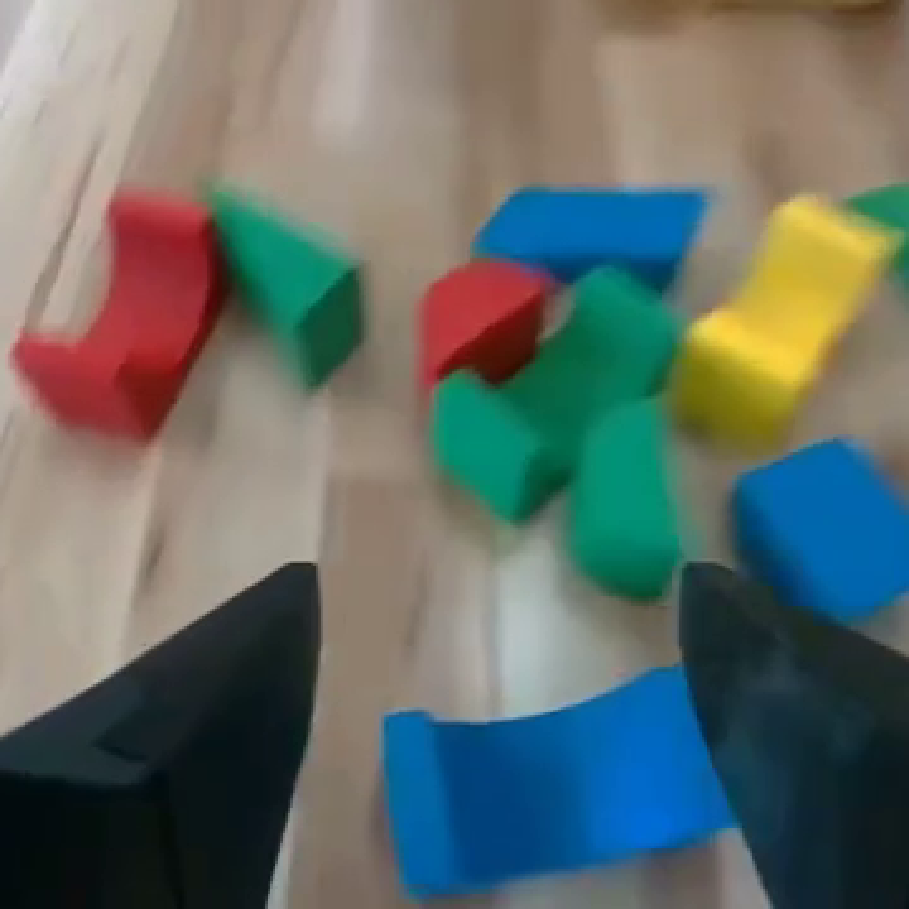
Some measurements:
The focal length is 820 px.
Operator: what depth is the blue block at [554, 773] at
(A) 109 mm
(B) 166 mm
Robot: B
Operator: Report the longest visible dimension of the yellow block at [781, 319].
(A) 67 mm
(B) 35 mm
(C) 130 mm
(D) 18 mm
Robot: A
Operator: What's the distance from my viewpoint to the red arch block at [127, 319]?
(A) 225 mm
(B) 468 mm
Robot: A
